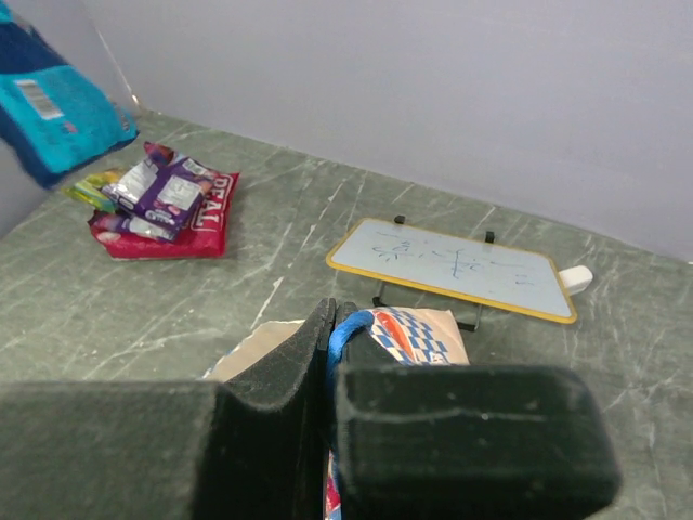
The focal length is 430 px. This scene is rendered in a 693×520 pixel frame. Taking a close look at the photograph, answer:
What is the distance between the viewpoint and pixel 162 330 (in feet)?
2.05

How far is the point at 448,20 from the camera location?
54.7 cm

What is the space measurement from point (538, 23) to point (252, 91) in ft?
1.62

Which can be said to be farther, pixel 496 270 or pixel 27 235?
pixel 27 235

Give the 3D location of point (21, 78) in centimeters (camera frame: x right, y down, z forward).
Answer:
(-27.3, -14.6, 34.5)

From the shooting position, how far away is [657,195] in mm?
611

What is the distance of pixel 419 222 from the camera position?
72.8cm

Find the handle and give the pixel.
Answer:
(343, 329)

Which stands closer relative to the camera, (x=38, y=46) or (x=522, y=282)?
(x=38, y=46)

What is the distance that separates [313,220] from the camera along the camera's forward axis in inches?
29.11

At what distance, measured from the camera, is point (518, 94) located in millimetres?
585

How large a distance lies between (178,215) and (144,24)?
1.290 ft

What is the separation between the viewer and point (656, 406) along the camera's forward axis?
0.54 metres

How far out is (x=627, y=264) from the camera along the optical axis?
2.182 ft

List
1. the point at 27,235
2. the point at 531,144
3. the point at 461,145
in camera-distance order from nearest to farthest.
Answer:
the point at 531,144 < the point at 461,145 < the point at 27,235

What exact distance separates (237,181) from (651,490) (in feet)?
2.51

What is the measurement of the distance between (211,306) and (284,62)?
41.5 centimetres

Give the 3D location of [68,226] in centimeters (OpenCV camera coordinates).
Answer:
(-50.9, -5.3, 75.0)
